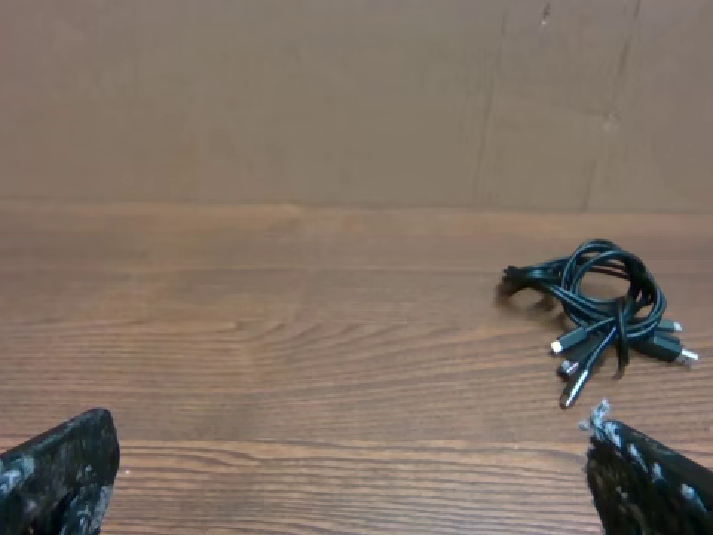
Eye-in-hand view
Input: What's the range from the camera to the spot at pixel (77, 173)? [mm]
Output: 603
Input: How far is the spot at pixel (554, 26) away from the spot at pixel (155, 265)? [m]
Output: 0.494
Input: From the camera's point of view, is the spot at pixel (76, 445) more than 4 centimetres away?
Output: yep
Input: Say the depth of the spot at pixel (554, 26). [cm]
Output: 52.3
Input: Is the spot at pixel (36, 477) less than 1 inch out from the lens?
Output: nope
